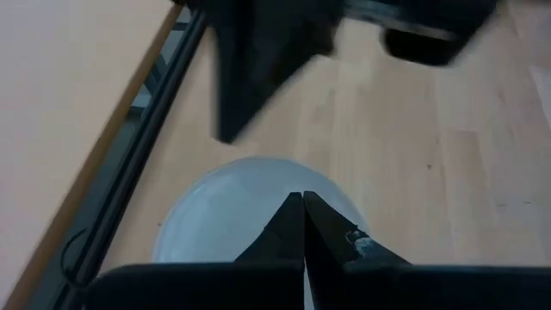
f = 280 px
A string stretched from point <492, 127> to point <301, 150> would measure 235 millimeters.
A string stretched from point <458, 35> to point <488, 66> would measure 339 millimeters.
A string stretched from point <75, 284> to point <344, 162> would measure 309 millimeters.
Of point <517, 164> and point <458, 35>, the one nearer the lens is point <458, 35>.
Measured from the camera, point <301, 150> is 336 millimeters away.
